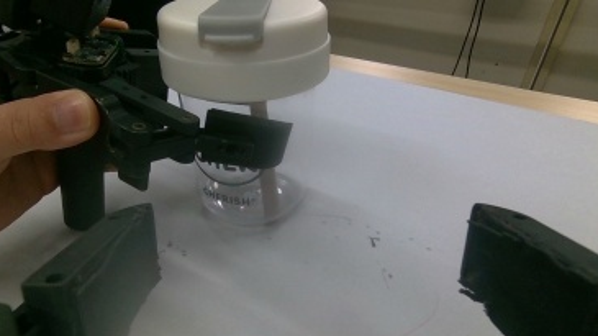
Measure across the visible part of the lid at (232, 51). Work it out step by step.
Real size ≈ 7.1 cm
Edge pixels: (159, 51), (328, 51)
Size in the image = 328 − 159 = 169 px
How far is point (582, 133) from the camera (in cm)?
27.6
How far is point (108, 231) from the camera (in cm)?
7.5
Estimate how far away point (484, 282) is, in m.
0.086
